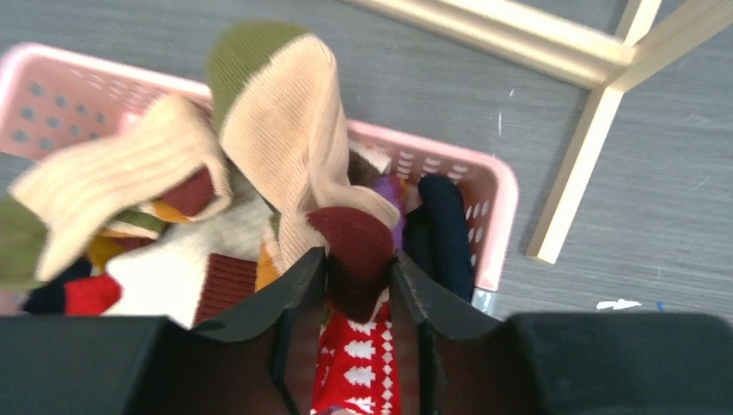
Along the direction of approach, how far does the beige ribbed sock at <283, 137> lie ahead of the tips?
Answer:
About 4.1 centimeters, forward only.
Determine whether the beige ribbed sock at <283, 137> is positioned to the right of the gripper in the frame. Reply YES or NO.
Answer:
NO
